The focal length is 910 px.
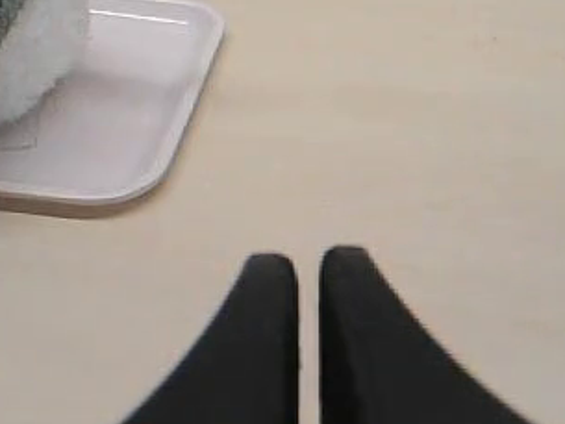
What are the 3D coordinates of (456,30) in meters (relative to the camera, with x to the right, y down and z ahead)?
(0.108, -0.112, 0.558)

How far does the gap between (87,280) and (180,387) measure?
309 mm

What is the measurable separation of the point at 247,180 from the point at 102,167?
70 millimetres

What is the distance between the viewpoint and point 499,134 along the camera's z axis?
0.475 metres

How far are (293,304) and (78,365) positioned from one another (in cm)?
26.7

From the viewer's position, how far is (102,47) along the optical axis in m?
0.524

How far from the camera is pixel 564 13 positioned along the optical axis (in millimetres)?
582

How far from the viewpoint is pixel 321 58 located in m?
0.526

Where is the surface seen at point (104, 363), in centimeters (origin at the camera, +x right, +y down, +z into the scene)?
(-6.7, 5.7, 35.3)

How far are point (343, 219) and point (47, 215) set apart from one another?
0.134 metres

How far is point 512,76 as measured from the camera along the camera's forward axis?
20.44 inches

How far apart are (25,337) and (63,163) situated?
10.8cm

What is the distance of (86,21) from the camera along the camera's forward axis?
45.7 cm

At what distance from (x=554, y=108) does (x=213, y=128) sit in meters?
0.186

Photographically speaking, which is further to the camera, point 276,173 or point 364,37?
point 364,37

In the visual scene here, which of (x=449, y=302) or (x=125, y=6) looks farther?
(x=125, y=6)

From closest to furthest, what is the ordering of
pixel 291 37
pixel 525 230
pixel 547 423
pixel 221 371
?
pixel 221 371, pixel 547 423, pixel 525 230, pixel 291 37

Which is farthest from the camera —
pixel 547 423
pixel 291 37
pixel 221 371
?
pixel 291 37

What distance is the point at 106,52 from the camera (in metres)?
0.521

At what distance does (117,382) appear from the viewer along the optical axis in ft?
1.137

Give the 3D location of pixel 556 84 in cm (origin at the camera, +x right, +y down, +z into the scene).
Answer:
(15.5, -7.3, 51.6)

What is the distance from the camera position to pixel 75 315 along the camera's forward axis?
370 mm

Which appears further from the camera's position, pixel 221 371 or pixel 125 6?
pixel 125 6
